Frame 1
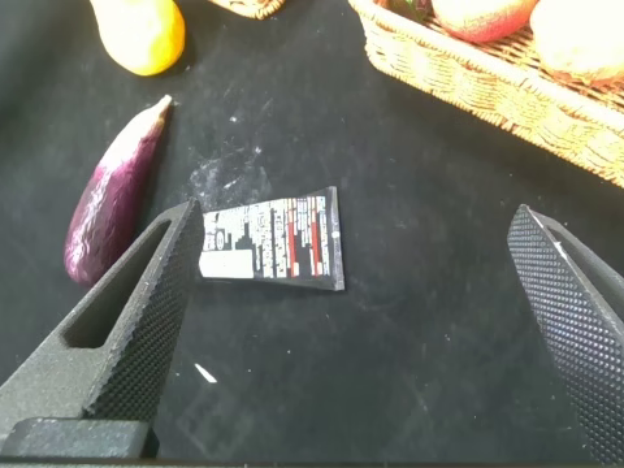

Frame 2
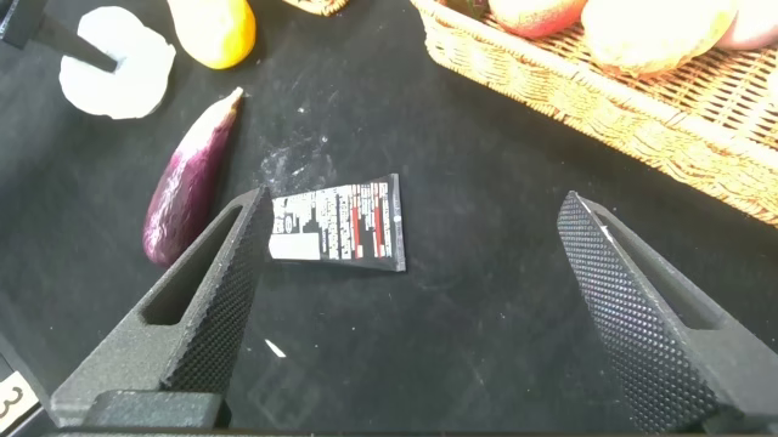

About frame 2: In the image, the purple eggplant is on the left.
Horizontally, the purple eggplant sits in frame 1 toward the left.
